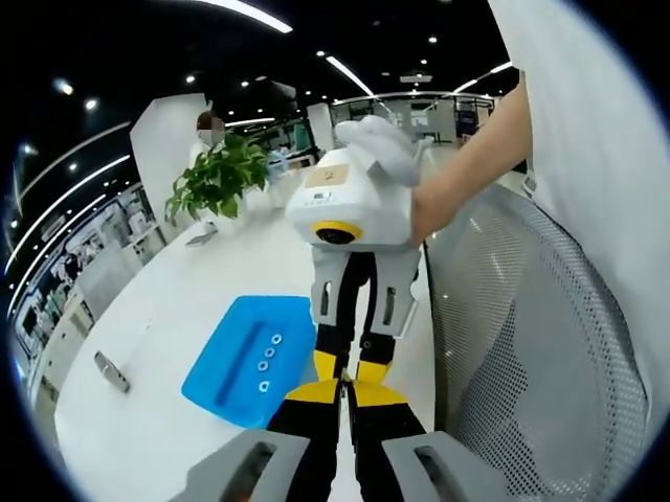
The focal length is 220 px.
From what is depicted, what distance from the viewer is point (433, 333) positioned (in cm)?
26.7

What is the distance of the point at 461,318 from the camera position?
9.78 inches

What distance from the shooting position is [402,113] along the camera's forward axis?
13.371ft

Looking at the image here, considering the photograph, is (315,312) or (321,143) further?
(321,143)

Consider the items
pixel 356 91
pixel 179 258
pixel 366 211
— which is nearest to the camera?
pixel 366 211

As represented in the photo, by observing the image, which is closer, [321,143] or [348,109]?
[348,109]

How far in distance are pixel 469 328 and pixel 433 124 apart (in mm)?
5585

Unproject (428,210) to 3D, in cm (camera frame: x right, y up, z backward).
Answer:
(6.8, 5.1, -17.0)

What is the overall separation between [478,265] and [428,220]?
5.33 inches

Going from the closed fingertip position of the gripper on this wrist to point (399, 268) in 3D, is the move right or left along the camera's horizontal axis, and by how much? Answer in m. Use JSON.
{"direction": "right", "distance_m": 0.033}

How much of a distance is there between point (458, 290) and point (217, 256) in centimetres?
60.1

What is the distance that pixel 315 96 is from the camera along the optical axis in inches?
153.24

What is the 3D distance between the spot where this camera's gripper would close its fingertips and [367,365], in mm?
36

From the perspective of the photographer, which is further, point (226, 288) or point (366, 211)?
point (226, 288)

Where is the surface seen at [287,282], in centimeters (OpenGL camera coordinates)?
(-10.9, -2.0, -39.0)

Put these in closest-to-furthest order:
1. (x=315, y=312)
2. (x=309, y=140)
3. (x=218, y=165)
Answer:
(x=315, y=312), (x=218, y=165), (x=309, y=140)

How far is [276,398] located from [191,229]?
112.8 centimetres

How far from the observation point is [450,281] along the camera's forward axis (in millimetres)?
299

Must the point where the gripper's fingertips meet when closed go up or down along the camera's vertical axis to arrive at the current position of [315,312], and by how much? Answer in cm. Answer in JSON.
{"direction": "up", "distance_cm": 2.6}

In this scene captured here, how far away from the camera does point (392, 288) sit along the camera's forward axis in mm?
154

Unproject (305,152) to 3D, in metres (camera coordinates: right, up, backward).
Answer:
(-0.353, 1.004, -1.629)

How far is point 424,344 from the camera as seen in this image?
23.9 centimetres

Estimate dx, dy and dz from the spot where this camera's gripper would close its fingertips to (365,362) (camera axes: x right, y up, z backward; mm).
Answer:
(10, -7, -34)

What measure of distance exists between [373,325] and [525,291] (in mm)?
165

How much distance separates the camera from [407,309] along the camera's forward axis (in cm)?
14.7

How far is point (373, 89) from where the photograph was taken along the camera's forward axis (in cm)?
373.3

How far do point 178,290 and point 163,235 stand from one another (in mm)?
2953
